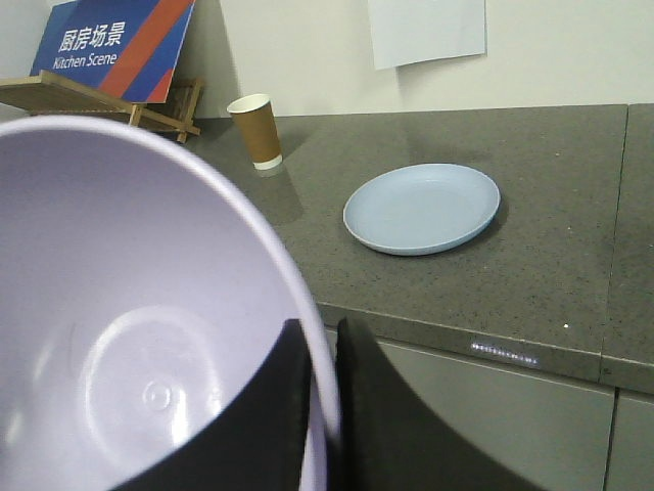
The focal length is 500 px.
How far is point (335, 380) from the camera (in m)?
0.097
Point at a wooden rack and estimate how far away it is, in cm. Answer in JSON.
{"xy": [46, 92], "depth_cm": 106.6}
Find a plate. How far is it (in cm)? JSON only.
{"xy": [425, 209], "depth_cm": 76.5}
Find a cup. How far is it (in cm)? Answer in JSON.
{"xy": [250, 112], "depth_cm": 95.7}
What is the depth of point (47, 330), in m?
0.158
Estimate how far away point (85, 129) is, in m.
0.117
